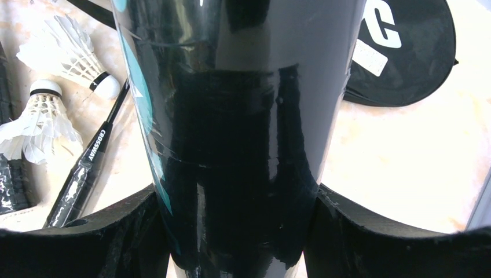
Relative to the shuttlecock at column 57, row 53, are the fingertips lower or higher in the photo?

lower

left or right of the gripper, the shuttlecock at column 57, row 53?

left

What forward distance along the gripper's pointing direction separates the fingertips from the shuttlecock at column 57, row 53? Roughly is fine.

about 140 millimetres

